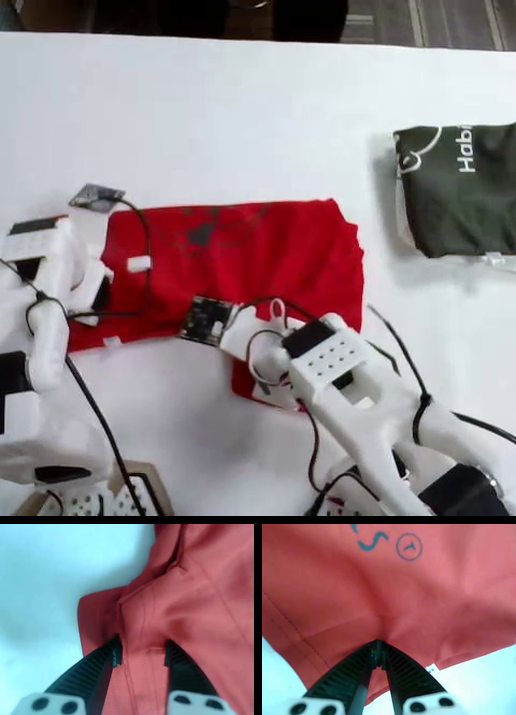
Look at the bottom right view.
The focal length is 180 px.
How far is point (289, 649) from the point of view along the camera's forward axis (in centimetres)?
11.6

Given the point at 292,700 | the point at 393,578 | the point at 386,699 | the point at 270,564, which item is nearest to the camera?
the point at 292,700

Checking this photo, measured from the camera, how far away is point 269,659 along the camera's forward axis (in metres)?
0.12

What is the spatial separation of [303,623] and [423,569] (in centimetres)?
8.7

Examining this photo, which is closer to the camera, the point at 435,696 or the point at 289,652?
the point at 435,696

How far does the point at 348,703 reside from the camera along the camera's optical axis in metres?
0.08

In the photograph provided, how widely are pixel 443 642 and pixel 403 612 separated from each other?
0.05 metres

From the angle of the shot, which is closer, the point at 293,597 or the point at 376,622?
the point at 293,597

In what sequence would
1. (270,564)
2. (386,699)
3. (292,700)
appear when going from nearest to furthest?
(292,700), (270,564), (386,699)

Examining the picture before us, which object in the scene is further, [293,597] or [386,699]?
[386,699]

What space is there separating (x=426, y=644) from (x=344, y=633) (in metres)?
0.07

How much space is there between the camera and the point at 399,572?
12.0cm

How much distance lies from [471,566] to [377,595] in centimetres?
7.2

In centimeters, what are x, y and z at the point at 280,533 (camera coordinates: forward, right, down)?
(9.4, -5.7, -4.5)

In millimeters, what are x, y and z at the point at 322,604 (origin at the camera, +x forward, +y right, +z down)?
(115, -43, -9)

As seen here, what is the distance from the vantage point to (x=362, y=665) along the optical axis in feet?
0.34

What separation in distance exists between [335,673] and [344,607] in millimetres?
44

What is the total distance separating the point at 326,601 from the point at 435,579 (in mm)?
76

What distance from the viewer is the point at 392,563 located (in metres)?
0.12

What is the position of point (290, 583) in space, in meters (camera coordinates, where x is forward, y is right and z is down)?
(0.105, -0.057, -0.021)

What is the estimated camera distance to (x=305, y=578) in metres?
0.11

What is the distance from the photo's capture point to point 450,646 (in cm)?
16.1

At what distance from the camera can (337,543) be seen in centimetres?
10.3
